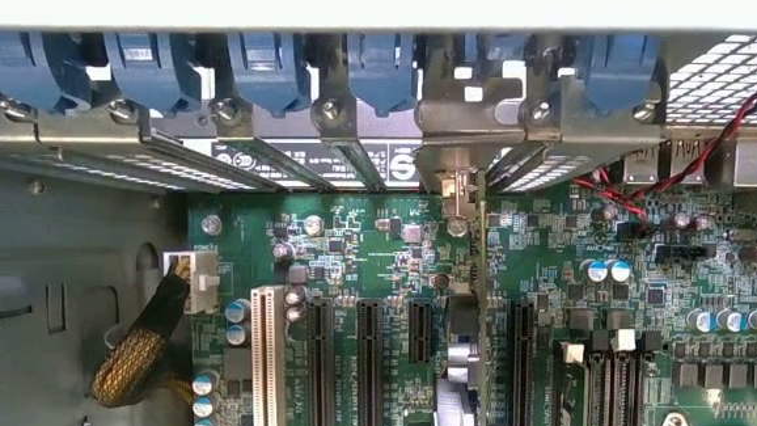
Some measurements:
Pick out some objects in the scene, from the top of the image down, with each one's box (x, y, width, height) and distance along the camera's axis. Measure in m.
blue plastic clip: [0, 31, 93, 83]; 0.086 m
blue plastic clip: [103, 33, 99, 82]; 0.087 m
blue plastic clip: [228, 33, 82, 84]; 0.086 m
blue plastic clip: [347, 34, 71, 83]; 0.087 m
blue plastic clip: [578, 34, 82, 79]; 0.085 m
silver capacitor: [664, 212, 28, 19]; 0.199 m
silver capacitor: [284, 286, 22, 19]; 0.206 m
black expansion slot: [407, 299, 25, 64]; 0.209 m
silver capacitor: [286, 305, 20, 17]; 0.204 m
silver capacitor: [716, 309, 27, 24]; 0.205 m
silver capacitor: [686, 309, 26, 24]; 0.207 m

